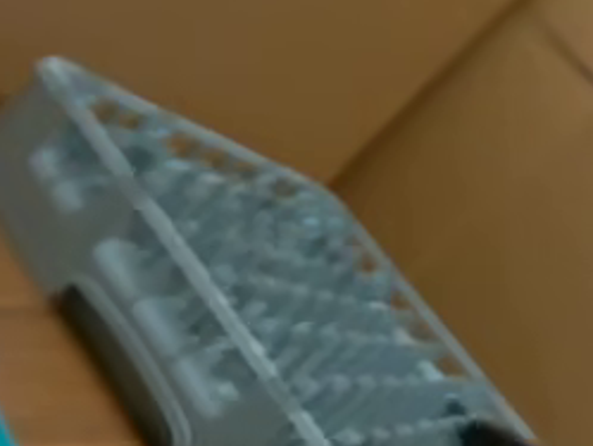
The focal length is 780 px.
estimated depth of the surface at (x=144, y=440): 20.8 inches
depth order the surface at (x=27, y=223) vs the surface at (x=367, y=215) - farther: The surface at (x=367, y=215)
proximity winner the surface at (x=506, y=375) vs the surface at (x=72, y=282): The surface at (x=72, y=282)
lens-to-surface at (x=591, y=65) distance: 38.7 inches
range to the surface at (x=448, y=361): 35.8 inches
distance between the surface at (x=144, y=440) and the surface at (x=27, y=223): 7.3 inches
